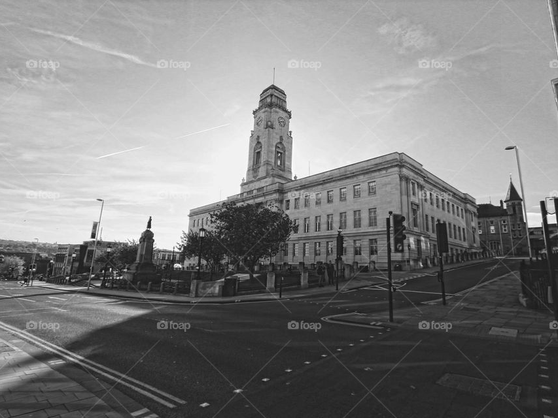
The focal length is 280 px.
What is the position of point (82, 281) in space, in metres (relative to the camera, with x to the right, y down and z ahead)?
(-26.69, 9.83, 39.14)

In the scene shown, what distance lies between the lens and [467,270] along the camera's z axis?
31489mm

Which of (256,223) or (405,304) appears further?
(256,223)

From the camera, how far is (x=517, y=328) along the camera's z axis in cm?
881

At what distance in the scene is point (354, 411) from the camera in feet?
12.6

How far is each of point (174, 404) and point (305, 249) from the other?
48622mm

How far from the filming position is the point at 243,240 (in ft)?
106

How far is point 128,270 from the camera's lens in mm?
32678

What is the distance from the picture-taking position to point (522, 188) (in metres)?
28.2

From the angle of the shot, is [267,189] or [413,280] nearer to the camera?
[413,280]

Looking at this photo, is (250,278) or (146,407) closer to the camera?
(146,407)

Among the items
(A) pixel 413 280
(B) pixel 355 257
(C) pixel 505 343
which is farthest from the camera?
(B) pixel 355 257

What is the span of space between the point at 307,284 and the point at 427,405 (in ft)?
71.9

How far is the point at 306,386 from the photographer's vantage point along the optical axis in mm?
4703

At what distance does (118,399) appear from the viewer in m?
4.29

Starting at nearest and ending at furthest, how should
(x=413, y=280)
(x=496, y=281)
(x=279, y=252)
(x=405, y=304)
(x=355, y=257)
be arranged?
(x=405, y=304)
(x=496, y=281)
(x=413, y=280)
(x=355, y=257)
(x=279, y=252)

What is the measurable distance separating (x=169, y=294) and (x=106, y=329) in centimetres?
1427

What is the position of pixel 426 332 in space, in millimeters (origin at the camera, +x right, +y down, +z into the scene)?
(4845, 4019, 8823)

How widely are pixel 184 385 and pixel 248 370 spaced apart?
3.96 ft

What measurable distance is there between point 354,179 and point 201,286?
34.8 metres

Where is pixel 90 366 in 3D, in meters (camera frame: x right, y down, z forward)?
(-3.82, 3.22, 5.85)

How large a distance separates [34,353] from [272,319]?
7134 mm

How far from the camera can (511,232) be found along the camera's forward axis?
6660 cm
